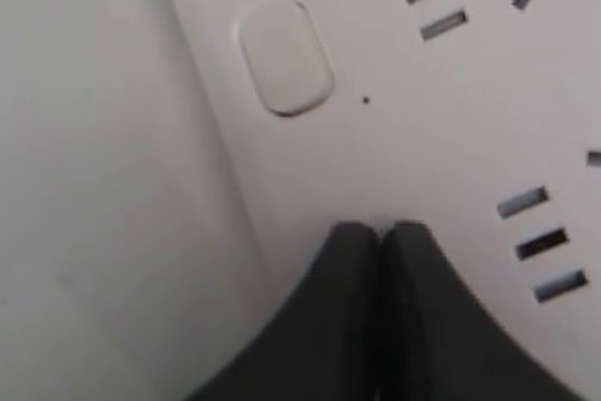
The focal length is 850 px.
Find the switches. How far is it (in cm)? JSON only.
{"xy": [288, 57], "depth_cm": 13.3}
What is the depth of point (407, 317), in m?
0.090
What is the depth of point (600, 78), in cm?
12.0
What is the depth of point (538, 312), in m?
0.117
